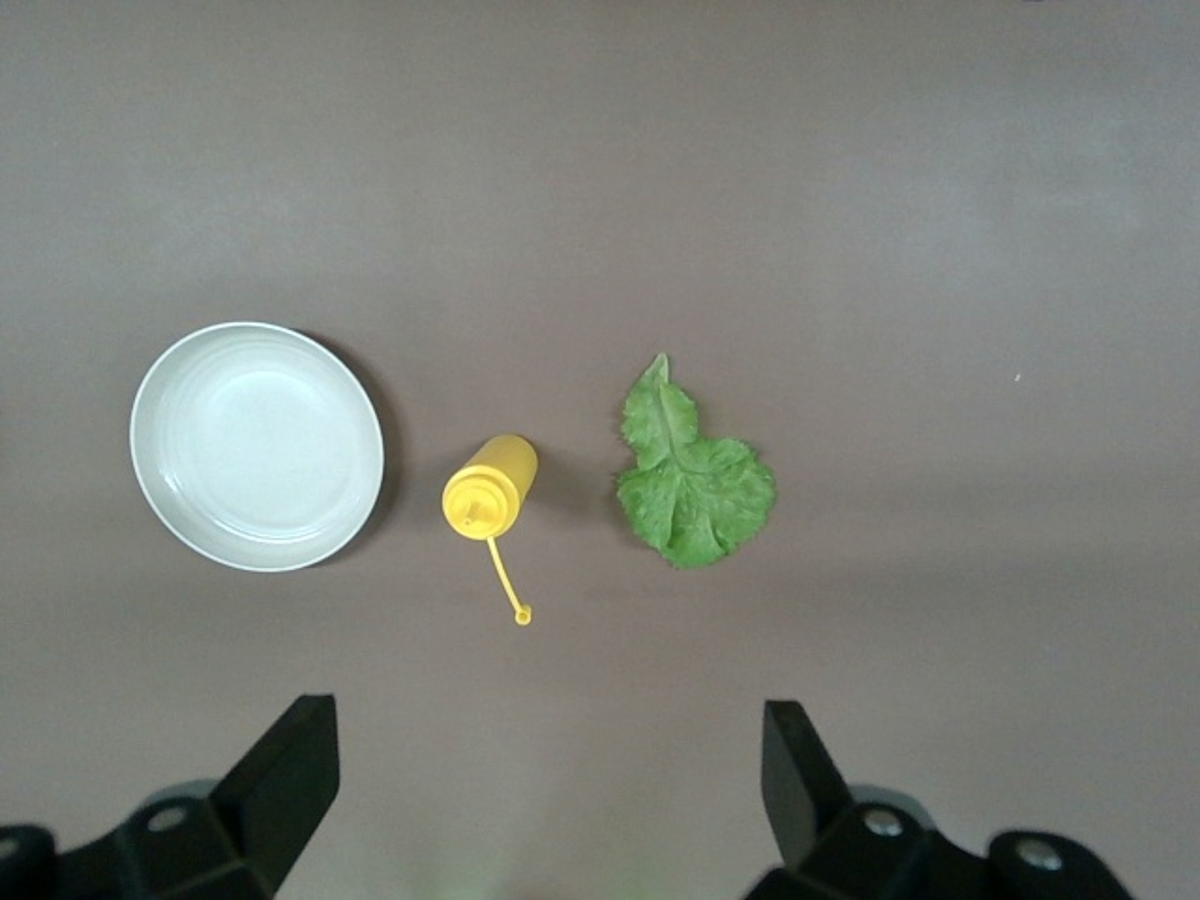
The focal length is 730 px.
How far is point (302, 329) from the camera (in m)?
0.57
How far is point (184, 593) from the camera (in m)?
0.61
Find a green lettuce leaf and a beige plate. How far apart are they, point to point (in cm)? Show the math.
Green lettuce leaf: pixel (690, 479), depth: about 57.2 cm
Beige plate: pixel (255, 443), depth: about 58.1 cm
Gap in the image plane: about 34.9 cm
Depth gap = 58.1 - 57.2 = 0.9 cm
Straight-line distance = sqrt(gap in the image plane^2 + depth gap^2) = sqrt(34.9^2 + 0.9^2) = 34.9 cm
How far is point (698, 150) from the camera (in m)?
0.54
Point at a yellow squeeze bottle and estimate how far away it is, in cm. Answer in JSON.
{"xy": [494, 486], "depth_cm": 43.8}
